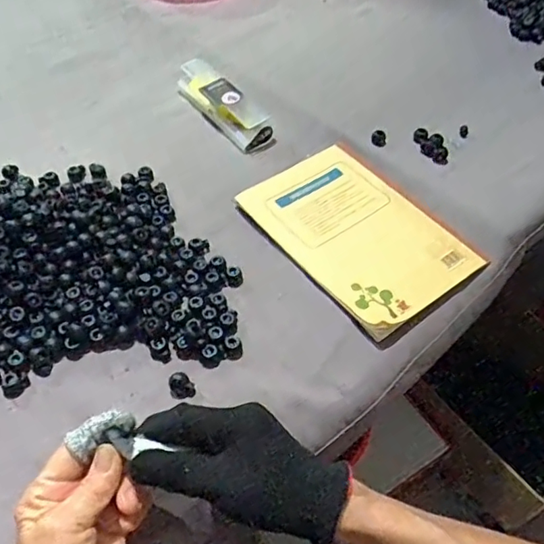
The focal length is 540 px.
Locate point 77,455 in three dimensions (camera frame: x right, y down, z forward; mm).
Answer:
(-119, 113, 334)

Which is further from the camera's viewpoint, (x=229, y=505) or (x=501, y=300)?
(x=501, y=300)

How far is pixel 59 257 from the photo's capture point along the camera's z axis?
1.575 ft

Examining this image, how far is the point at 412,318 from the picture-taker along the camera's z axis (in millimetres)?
457

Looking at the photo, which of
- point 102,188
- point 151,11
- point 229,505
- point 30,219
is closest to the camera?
point 229,505

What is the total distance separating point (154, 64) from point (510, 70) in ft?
1.554

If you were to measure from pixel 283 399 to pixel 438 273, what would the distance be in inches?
7.32

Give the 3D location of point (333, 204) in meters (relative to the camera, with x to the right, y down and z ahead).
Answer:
(0.062, -0.068, 0.542)

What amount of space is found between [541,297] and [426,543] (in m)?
0.656

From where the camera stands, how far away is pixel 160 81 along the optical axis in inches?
27.79

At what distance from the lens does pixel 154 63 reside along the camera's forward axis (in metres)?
0.723

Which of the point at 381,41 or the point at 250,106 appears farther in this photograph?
the point at 381,41

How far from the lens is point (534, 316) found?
885 millimetres

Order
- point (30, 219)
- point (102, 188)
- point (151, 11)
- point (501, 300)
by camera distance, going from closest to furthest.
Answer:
point (30, 219)
point (102, 188)
point (151, 11)
point (501, 300)

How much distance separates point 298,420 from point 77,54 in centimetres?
57.6

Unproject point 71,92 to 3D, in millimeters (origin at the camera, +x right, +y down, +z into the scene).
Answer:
(-254, -227, 686)

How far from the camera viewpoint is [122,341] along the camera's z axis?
44.3cm

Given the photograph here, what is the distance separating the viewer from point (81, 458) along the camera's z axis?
1.094 ft

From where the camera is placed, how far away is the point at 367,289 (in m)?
0.477

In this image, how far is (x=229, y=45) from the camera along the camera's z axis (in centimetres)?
76.1

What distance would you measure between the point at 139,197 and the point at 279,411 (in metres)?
0.266

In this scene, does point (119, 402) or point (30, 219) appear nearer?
point (119, 402)

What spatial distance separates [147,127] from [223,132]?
0.096 meters
